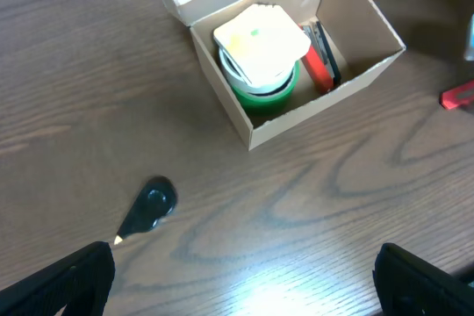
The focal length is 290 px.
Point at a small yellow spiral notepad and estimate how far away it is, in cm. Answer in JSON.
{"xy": [263, 42], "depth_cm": 30.5}
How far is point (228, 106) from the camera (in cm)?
34.1
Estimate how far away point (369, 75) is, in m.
0.32
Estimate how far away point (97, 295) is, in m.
0.09
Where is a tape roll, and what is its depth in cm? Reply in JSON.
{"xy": [234, 79], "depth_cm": 31.3}
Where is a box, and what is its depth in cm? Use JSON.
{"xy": [367, 45], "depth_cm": 34.7}
